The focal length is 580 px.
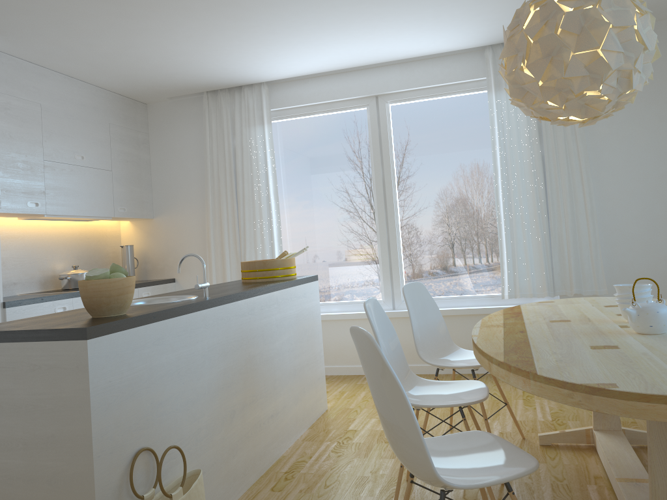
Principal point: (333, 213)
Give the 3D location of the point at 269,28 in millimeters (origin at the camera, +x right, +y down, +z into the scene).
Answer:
(-450, -1300, 4042)

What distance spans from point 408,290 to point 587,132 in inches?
91.7

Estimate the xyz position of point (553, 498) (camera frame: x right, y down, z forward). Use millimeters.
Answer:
(942, 1221, 2470)

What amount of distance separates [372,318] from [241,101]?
3.38 metres

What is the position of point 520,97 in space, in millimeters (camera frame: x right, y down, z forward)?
(810, -502, 2503)

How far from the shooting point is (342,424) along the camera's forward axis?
3700mm

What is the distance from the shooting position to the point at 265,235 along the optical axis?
5265 millimetres

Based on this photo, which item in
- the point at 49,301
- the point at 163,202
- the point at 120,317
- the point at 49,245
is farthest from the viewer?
the point at 163,202

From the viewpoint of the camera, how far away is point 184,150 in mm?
5637

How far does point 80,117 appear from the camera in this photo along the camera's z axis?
483cm

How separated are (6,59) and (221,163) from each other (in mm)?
1940

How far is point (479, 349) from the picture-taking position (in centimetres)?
217

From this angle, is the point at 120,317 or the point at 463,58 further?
the point at 463,58

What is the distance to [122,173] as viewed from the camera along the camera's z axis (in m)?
5.30

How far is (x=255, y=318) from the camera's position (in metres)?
3.06

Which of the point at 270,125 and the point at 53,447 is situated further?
the point at 270,125

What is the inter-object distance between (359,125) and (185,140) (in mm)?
1731

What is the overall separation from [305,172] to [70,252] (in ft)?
7.28

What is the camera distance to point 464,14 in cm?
406

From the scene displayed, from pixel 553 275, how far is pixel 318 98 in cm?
253

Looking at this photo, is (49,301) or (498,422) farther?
(49,301)

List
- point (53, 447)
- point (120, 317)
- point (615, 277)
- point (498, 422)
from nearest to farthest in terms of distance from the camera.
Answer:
point (53, 447)
point (120, 317)
point (498, 422)
point (615, 277)

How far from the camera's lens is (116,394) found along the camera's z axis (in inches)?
76.6
